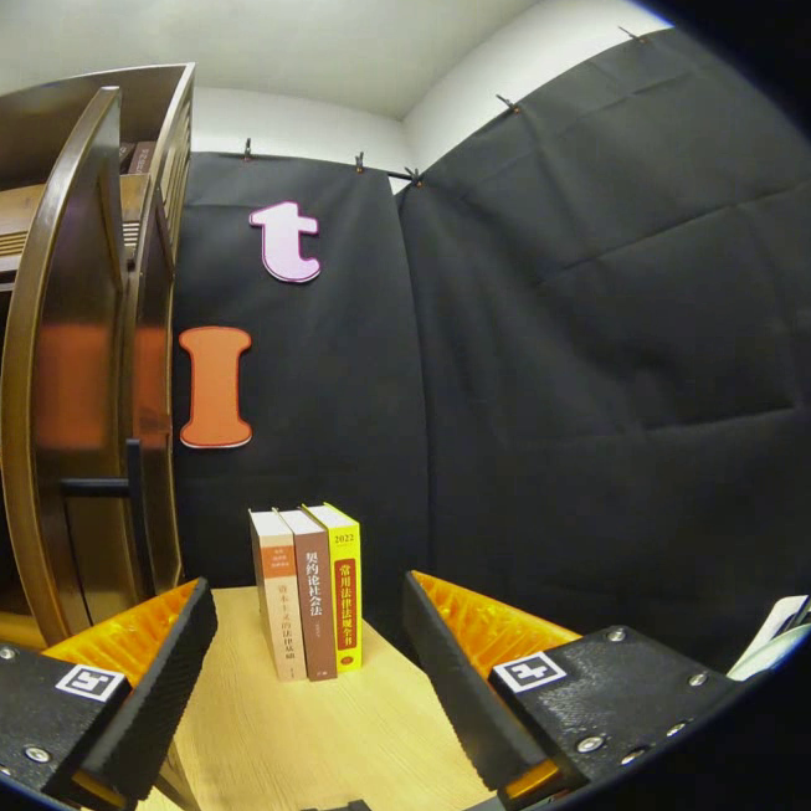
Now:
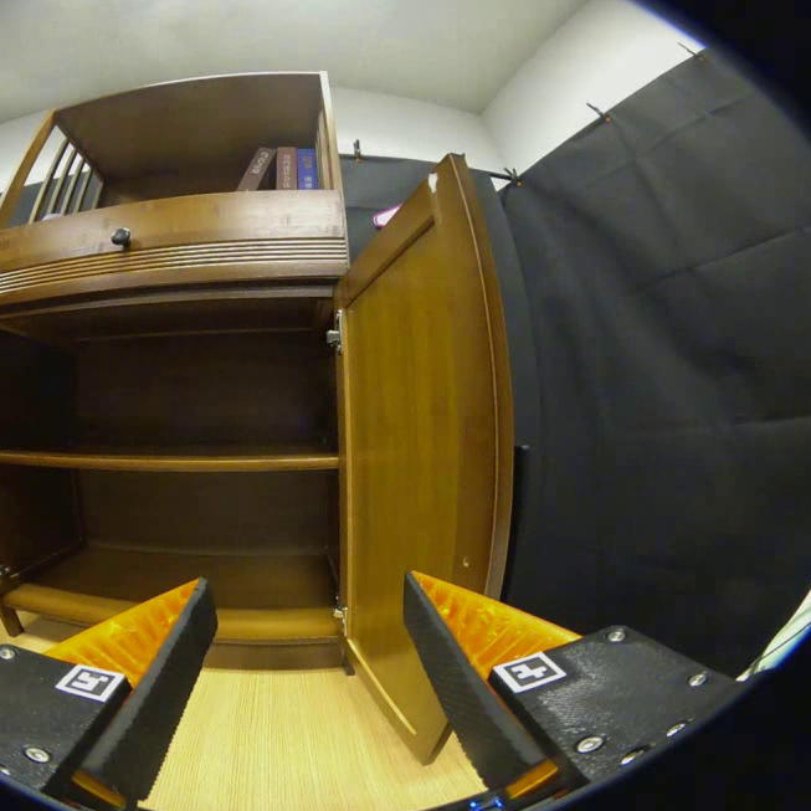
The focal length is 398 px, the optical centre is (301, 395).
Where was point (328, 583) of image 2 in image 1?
hidden
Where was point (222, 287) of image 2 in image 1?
[15, 279]
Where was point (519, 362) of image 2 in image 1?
[402, 368]
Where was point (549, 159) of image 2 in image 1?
[452, 155]
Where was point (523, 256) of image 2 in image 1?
[415, 258]
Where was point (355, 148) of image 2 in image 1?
[246, 147]
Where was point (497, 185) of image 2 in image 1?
[395, 186]
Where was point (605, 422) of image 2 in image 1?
[498, 431]
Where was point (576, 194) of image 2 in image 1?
[475, 188]
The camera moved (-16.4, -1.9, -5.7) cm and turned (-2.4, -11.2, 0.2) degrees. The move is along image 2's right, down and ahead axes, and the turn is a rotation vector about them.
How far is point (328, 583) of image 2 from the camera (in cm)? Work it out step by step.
Match in image 1: hidden, so can't triangulate
Depth by eye ≈ 69.3 cm
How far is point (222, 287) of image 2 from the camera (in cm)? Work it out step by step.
Match in image 1: (15, 279)
Lens distortion: too large to triangulate
Depth by eye ≈ 47.2 cm
